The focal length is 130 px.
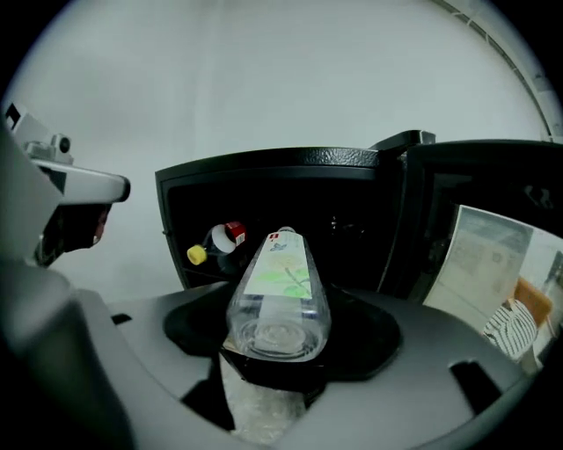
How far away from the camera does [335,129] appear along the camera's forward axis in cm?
39.0

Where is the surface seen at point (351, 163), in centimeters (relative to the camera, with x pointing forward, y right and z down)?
(12.1, 7.2, -6.0)

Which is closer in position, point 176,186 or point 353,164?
point 353,164

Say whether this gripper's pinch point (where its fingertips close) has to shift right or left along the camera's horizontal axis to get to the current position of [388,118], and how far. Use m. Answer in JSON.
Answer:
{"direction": "right", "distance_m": 0.394}

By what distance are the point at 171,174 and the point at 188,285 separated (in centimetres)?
21.7

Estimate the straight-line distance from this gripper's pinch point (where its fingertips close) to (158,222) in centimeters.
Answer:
61.7

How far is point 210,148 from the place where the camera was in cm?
48.7

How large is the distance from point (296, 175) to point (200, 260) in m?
0.188

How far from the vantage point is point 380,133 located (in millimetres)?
356

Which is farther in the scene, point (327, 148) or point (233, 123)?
point (233, 123)

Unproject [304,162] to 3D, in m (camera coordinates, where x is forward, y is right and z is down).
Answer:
(0.130, 0.024, -0.062)

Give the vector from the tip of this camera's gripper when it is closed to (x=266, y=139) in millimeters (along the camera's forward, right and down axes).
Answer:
(339, -48, -357)

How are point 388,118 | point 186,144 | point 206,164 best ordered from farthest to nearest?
point 186,144
point 388,118
point 206,164

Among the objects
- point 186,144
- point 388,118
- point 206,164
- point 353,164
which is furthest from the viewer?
point 186,144

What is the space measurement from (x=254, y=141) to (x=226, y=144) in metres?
0.123

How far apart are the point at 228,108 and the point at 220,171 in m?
0.510

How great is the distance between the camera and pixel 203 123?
44.4 centimetres

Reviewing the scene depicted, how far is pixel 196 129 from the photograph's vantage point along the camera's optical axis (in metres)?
0.429

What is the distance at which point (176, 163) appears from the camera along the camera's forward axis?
0.476 metres

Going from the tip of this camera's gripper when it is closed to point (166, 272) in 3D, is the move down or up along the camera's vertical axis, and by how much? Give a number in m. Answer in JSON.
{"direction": "down", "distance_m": 0.177}

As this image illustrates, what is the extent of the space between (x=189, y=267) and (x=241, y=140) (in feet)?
1.555

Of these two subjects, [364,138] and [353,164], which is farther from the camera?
[364,138]

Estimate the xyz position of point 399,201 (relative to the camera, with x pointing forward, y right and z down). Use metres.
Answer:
(0.117, 0.129, -0.022)

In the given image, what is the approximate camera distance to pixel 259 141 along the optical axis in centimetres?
45.1

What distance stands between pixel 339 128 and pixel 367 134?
0.329 feet

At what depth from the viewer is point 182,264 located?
21.3cm

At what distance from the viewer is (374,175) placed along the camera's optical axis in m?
0.119
